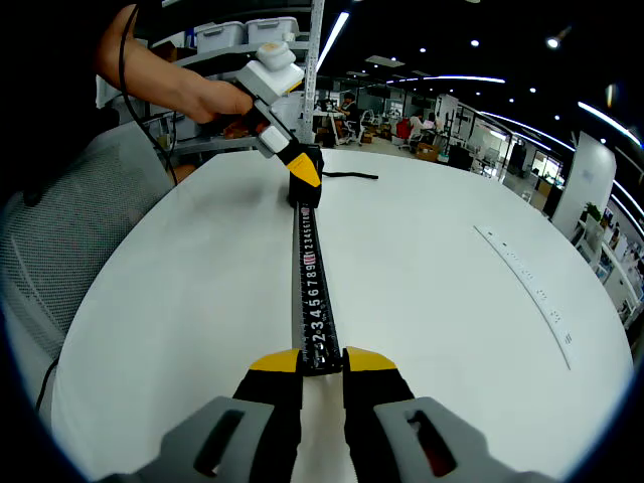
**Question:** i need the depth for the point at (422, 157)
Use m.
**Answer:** approximately 3.922 m

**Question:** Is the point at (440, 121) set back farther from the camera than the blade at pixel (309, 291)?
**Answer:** yep

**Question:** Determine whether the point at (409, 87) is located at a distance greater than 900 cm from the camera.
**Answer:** nope

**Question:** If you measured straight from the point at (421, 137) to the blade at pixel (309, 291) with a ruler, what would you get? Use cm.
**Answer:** approximately 528.2 cm

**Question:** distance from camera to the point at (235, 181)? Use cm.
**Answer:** approximately 36.9 cm

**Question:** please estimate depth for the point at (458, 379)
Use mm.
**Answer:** approximately 116 mm

